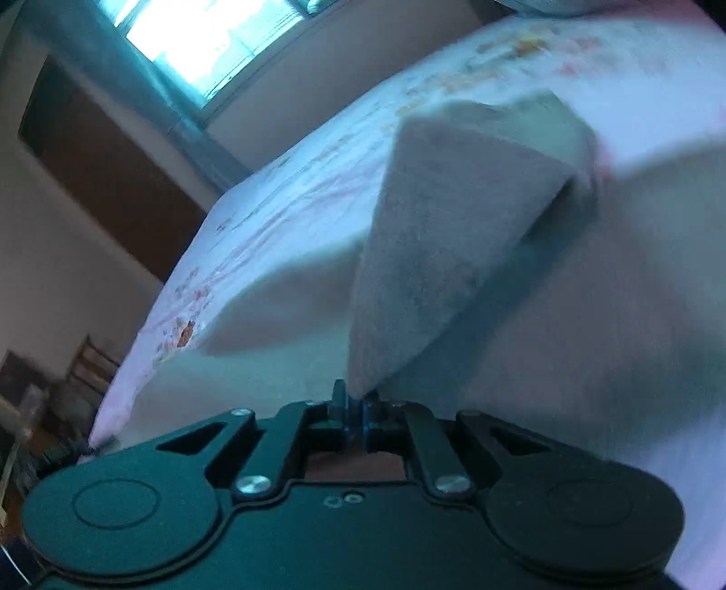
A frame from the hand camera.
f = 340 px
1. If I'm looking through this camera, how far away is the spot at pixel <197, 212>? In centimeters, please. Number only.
192.7
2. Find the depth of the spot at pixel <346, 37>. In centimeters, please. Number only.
123.7
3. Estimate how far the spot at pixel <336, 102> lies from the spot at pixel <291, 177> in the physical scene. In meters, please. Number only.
1.028
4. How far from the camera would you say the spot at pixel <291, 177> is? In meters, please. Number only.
0.754
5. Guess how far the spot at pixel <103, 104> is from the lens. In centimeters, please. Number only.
133.4
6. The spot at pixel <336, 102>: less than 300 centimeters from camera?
yep
